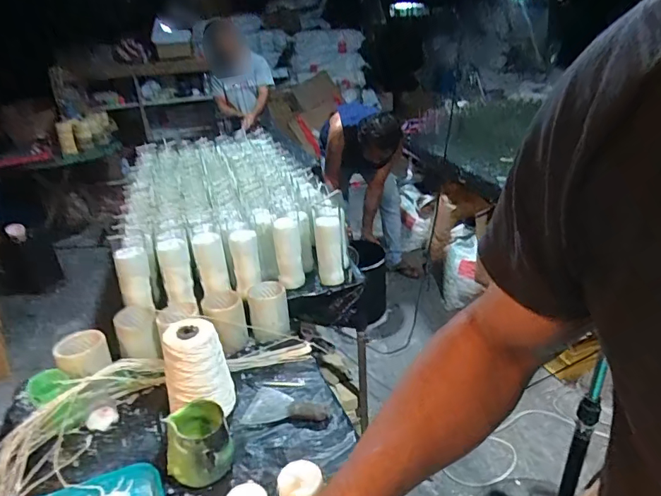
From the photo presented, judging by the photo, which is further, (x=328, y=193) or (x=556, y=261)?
(x=328, y=193)

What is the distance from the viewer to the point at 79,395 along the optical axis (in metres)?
0.861

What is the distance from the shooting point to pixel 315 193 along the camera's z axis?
4.459 ft

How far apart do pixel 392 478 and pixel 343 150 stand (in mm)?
2060

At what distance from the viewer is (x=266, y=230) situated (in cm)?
120.0

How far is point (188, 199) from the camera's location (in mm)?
1366

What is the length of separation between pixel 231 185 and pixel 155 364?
653 millimetres

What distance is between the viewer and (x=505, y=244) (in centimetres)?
34.3

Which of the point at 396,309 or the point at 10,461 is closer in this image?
the point at 10,461

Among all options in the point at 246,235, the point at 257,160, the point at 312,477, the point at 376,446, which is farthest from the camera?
the point at 257,160

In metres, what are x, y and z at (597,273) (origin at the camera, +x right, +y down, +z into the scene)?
(0.140, 0.014, 0.245)

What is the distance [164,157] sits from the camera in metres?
1.877

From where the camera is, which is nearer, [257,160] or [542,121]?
[542,121]

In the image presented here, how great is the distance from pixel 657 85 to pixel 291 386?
0.848 metres

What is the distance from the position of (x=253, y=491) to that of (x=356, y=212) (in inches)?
85.83

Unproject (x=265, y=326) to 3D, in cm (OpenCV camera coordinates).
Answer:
(-14.8, 17.7, 105.9)

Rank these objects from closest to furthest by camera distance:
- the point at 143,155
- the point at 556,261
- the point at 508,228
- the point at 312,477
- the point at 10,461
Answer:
the point at 556,261, the point at 508,228, the point at 312,477, the point at 10,461, the point at 143,155

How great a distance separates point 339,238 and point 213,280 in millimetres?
326

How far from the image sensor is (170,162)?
5.953 ft

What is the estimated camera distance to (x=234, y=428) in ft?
2.834

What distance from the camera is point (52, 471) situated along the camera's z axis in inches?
31.24

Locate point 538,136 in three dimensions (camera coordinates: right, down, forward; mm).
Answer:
(130, -70, 292)

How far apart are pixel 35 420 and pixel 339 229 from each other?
0.729 meters
